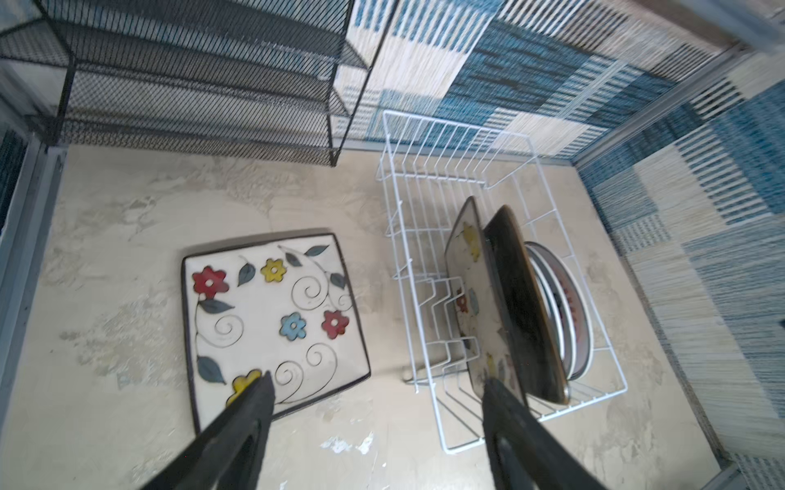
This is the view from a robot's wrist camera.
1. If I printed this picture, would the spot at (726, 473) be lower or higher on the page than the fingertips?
Lower.
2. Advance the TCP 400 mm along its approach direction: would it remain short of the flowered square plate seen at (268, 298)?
No.
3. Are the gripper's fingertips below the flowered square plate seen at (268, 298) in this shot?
Yes.
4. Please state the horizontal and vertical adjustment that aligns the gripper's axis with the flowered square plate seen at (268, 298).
147 mm left, 156 mm down.
